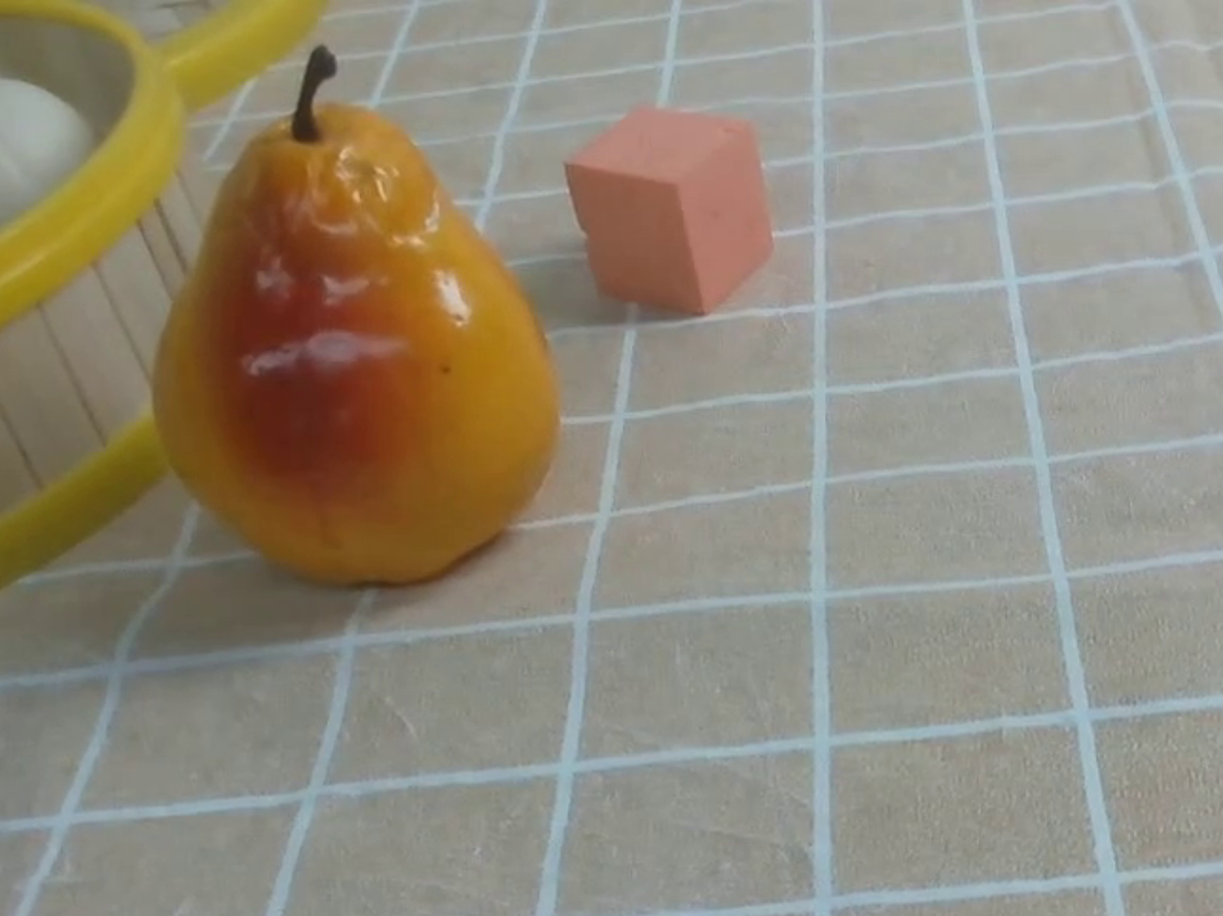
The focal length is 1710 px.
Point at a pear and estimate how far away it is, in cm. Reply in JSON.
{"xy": [353, 366], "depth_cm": 32.6}
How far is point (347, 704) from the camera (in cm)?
34.2
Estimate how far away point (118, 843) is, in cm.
32.1
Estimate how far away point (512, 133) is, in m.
0.542
